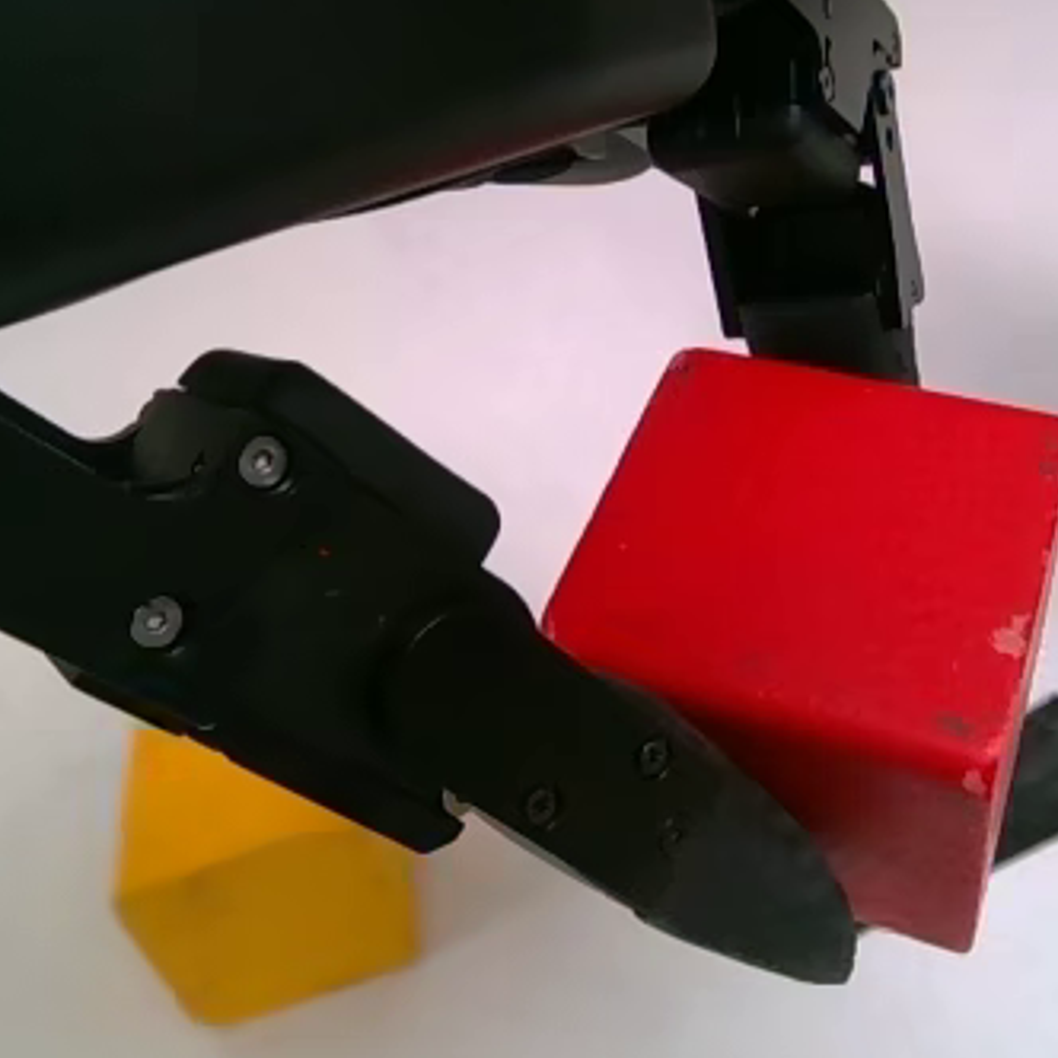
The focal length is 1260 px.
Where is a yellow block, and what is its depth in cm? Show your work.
Location: (262, 900)
Opposite edges: (116, 842), (378, 975)
Size in the image = √((378 - 116)² + (975 - 842)²) = 294 px
True size ≈ 5.6 cm
Distance = focal length × true size / size in the image = 1260 × 5.6 / 294 = 24.0 cm
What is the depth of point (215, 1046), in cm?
23.4
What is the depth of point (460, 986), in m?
0.23
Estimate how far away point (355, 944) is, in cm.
23.4
